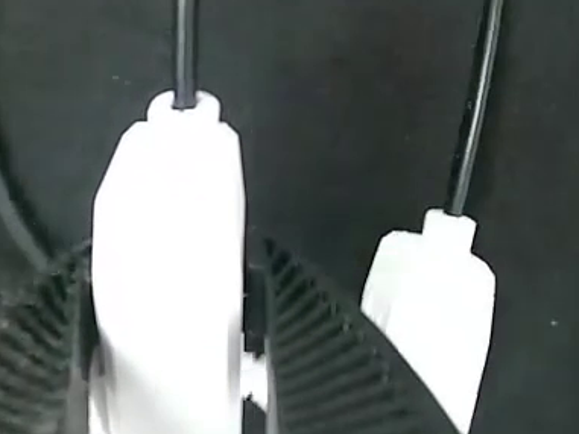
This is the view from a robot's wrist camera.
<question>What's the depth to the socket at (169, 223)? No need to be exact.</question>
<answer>Approximately 0.10 metres.</answer>
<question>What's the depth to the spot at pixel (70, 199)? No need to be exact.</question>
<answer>Approximately 0.16 metres.</answer>
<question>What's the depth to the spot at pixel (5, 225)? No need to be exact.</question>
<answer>Approximately 0.16 metres.</answer>
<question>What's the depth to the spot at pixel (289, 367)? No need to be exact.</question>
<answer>Approximately 0.10 metres.</answer>
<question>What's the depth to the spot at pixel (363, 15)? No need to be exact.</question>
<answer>Approximately 0.16 metres.</answer>
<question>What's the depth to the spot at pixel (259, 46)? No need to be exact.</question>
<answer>Approximately 0.16 metres.</answer>
